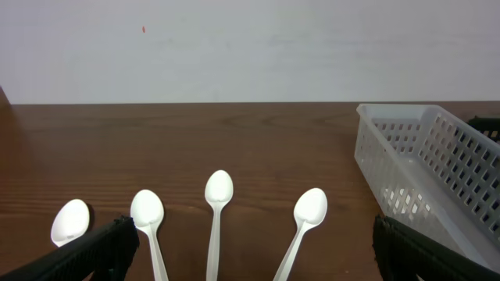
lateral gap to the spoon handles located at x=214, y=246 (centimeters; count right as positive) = -4.1
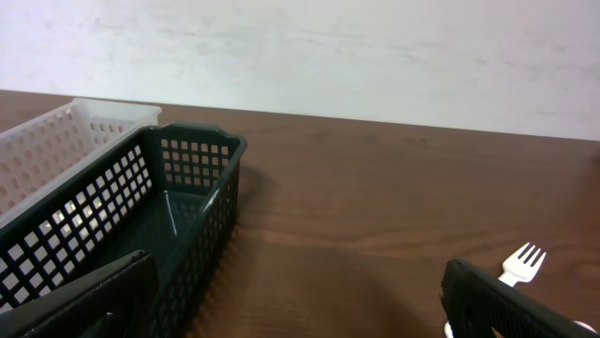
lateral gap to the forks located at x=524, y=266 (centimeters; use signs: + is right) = 23.3
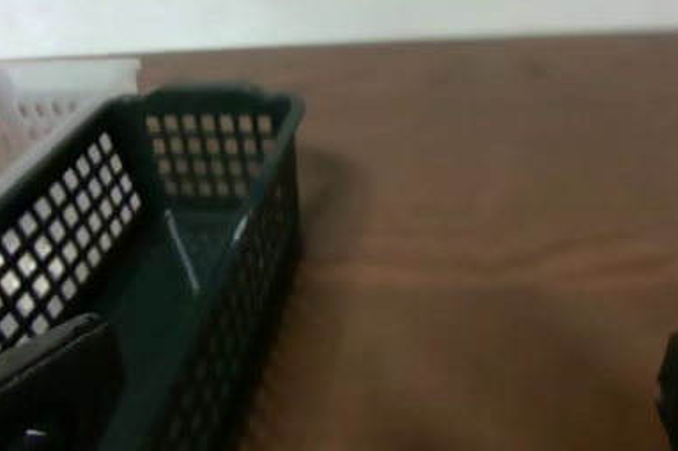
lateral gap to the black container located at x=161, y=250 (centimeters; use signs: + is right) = -14.3
